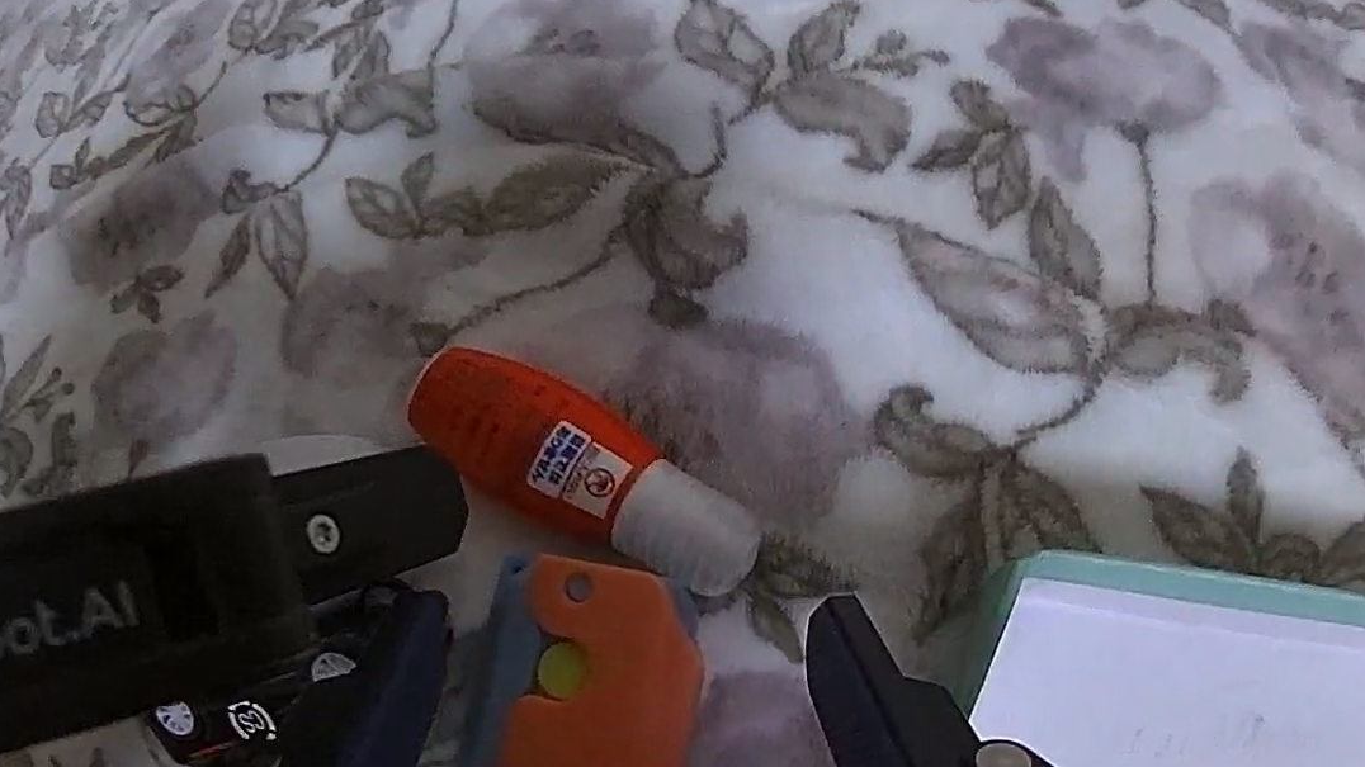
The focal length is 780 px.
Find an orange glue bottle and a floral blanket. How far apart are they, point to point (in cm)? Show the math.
Orange glue bottle: at (516, 427), depth ≈ 15.0 cm
Floral blanket: at (996, 186), depth ≈ 16.3 cm
Gap in the image plane ≈ 12.1 cm
Depth gap = 16.3 - 15.0 = 1.3 cm
Distance = √(gap in the image plane² + depth gap²) = √(12.1² + 1.3²) = 12.2 cm
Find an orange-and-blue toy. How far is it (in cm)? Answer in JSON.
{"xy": [580, 719], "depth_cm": 12.5}
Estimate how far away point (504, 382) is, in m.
0.15
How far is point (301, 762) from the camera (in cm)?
7.3
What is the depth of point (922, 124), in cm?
17.4
